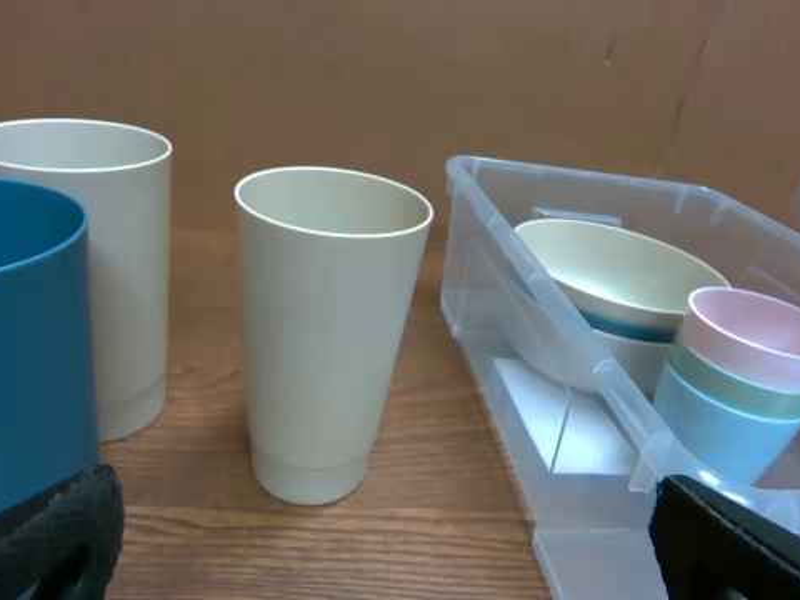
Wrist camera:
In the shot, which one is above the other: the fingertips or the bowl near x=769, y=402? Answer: The bowl near x=769, y=402.
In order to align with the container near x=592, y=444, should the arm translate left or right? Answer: right
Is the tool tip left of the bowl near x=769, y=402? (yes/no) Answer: Yes.
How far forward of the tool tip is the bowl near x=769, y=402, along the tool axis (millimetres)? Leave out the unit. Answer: 154
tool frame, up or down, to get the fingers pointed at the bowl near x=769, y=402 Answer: down
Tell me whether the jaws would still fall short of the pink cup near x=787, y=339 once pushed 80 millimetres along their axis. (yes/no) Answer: Yes.
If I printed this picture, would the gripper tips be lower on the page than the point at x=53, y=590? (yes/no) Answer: No.
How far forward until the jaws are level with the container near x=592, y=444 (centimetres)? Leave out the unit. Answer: 12
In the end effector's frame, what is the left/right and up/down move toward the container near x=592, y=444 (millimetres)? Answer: right by 89; down by 89
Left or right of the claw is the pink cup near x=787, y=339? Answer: right
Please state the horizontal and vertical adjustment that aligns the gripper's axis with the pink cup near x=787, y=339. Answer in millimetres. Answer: right by 223; down by 79
